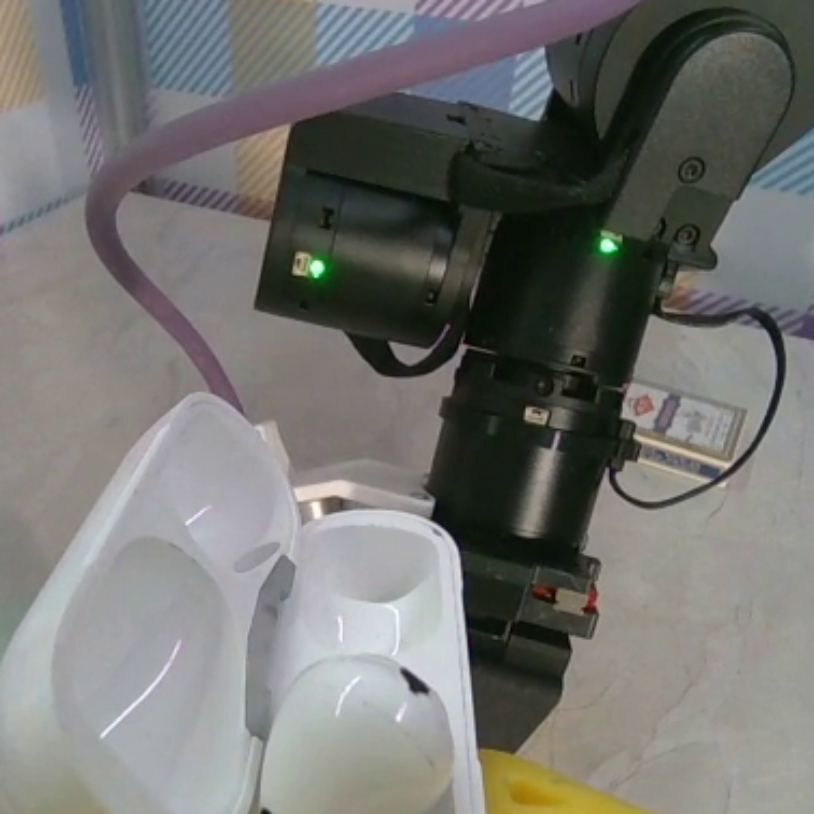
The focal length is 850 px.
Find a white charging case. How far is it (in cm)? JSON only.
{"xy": [188, 601], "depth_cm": 7.5}
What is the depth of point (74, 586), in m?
0.06
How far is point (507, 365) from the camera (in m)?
0.26
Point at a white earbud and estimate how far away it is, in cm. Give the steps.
Pixel: (360, 748)
Edge pixels: (263, 774), (451, 774)
Span in pixels = 451 - 263 = 188 px
True span ≈ 1.4 cm
Depth = focal length × true span / span in pixels = 850 × 1.4 / 188 = 6.3 cm
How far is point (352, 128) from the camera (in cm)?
22.6
